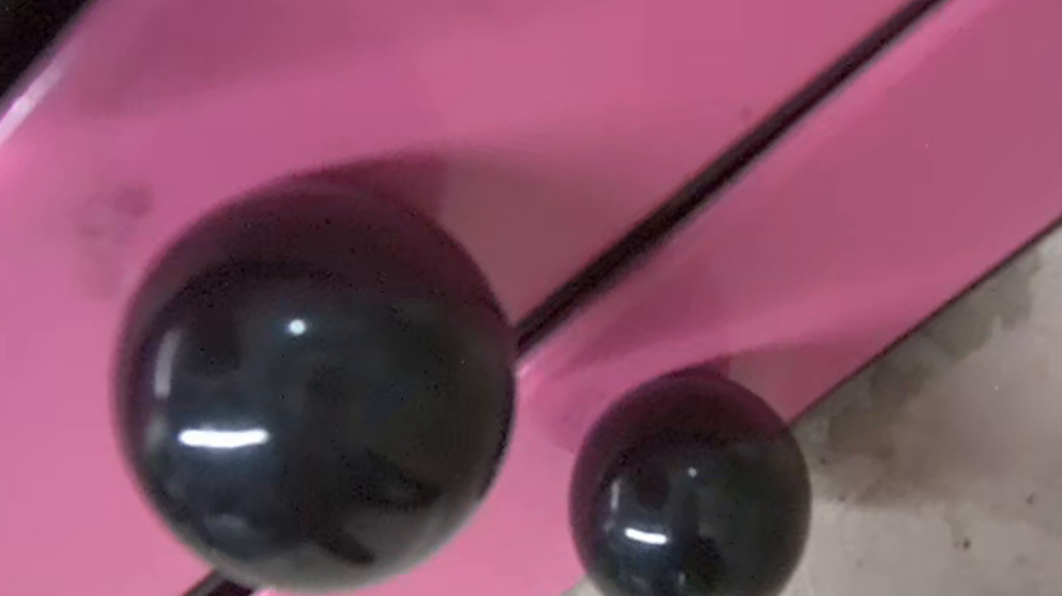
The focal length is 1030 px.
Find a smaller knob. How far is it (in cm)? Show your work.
Position in the image: (685, 477)
Edge pixels: (575, 542), (804, 466)
Size in the image = √((804 - 575)² + (542 - 466)²) = 241 px
Real size ≈ 2.9 cm
Depth = focal length × real size / size in the image = 1030 × 2.9 / 241 = 12.4 cm
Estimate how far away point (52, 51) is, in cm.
6.8
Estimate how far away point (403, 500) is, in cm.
7.9
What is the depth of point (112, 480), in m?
0.104
